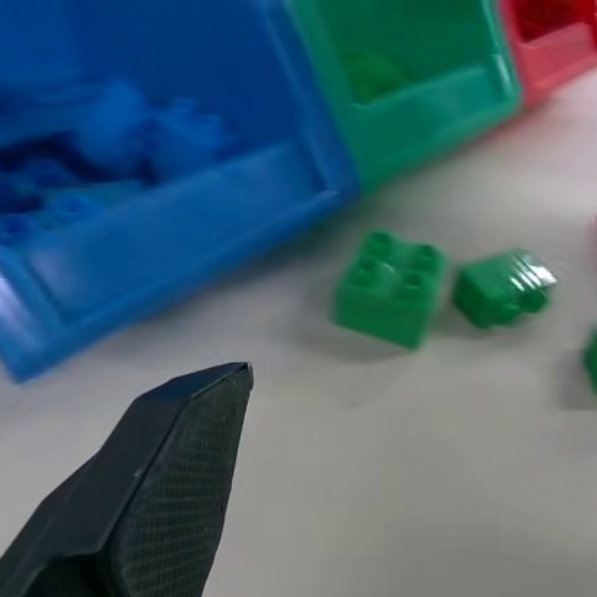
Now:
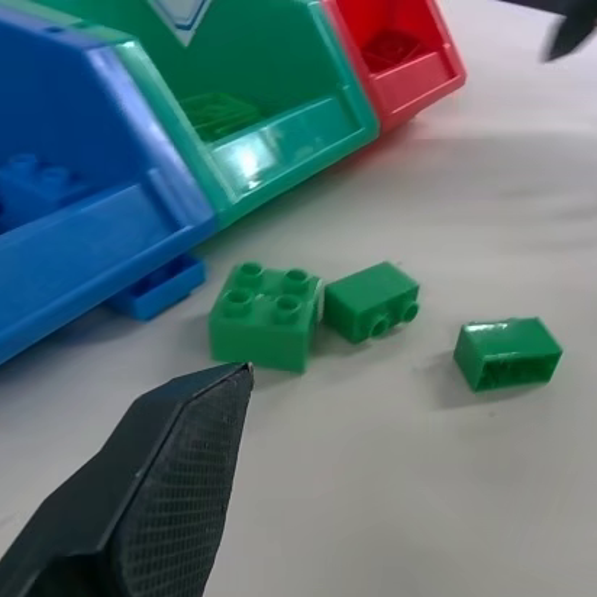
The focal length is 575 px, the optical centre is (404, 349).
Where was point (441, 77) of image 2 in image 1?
[589, 49]
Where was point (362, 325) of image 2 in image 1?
[491, 311]
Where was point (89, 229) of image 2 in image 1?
[241, 186]
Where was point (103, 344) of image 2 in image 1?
[237, 297]
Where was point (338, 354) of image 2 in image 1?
[463, 336]
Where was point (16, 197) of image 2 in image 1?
[173, 144]
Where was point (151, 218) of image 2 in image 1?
[298, 179]
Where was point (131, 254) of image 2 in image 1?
[276, 214]
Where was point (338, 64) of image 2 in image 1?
[491, 30]
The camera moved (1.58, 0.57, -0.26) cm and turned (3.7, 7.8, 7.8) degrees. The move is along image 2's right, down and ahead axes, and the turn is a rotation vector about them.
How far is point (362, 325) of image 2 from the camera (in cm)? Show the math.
In image 1: (491, 311)
Lens distortion: small
Corrected for the turn = (491, 311) rotated by (-3.7, -7.8, -7.8) degrees = (409, 342)
Disparity in x = 409 − 362 = 47 px
Pixels from centre = 409 − 404 = 5 px
Depth = (focal length × move right − pixels from centre × move ahead) ÷ disparity = (575 × 1.58 − 5 × (-0.26)) ÷ 47 = (908.5 − (-1.3)) ÷ 47 = 909.8 ÷ 47 = 19.4 cm
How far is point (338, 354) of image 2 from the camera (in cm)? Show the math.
In image 1: (463, 336)
Lens distortion: small
Corrected for the turn = (463, 336) rotated by (-3.7, -7.8, -7.8) degrees = (385, 371)
Disparity in x = 385 − 338 = 47 px
Pixels from centre = 385 − 404 = -19 px
Depth = (focal length × move right − pixels from centre × move ahead) ÷ disparity = (575 × 1.58 − (-19) × (-0.26)) ÷ 47 = (908.5 − 4.94) ÷ 47 = 903.56 ÷ 47 = 19.2 cm
